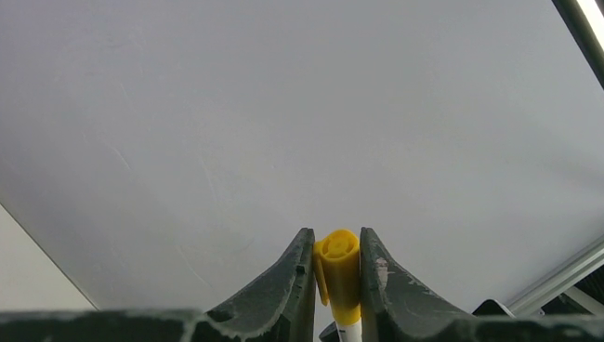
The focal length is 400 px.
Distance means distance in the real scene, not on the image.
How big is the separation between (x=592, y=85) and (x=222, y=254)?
2.430 feet

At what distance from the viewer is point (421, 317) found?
0.07 meters

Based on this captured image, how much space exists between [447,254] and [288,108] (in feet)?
1.31

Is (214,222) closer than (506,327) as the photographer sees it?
No

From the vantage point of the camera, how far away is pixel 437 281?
736 millimetres

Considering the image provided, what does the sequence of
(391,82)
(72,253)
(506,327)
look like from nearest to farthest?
(506,327) → (391,82) → (72,253)

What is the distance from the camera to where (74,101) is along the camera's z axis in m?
0.72

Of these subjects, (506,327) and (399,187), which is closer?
(506,327)

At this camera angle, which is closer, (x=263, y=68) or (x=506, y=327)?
(x=506, y=327)

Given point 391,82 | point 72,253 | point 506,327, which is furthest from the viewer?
point 72,253

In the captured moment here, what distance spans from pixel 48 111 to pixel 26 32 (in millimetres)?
130

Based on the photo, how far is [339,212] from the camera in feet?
2.38

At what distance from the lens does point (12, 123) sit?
0.73 meters

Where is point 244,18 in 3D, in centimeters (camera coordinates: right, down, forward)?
(-9.4, -25.5, 69.4)

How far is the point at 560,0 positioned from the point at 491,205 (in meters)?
2.25

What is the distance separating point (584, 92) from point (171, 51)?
0.73 metres

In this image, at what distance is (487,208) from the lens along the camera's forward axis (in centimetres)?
71.6

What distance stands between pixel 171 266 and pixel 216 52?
0.39 m

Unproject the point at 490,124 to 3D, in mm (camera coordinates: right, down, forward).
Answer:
(340, -83, 697)

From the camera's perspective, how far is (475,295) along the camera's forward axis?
0.74m

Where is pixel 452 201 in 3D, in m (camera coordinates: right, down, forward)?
(0.277, 0.056, 0.716)

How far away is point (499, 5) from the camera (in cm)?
67.3

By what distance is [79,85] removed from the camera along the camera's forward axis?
71.8 centimetres
